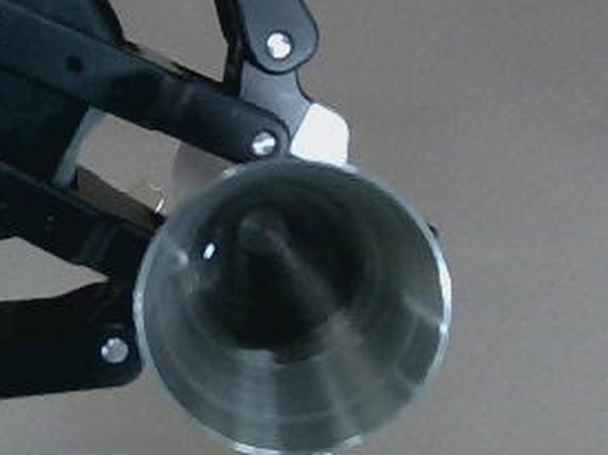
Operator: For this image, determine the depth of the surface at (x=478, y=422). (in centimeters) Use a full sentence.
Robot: Measured from the camera, the surface at (x=478, y=422) is 38.6 cm away.
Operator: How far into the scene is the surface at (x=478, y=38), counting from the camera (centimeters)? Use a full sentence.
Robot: The surface at (x=478, y=38) is at a depth of 36.6 cm.
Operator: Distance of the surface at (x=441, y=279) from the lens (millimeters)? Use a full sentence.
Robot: The camera is separated from the surface at (x=441, y=279) by 157 mm.
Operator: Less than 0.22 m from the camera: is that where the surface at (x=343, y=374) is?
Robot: yes
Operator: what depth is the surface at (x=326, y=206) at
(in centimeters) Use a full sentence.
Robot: From where the picture was taken, the surface at (x=326, y=206) is about 18.0 cm away.
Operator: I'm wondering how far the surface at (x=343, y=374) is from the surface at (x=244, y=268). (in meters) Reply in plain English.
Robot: Straight-line distance, the surface at (x=244, y=268) to the surface at (x=343, y=374): 0.035 m.
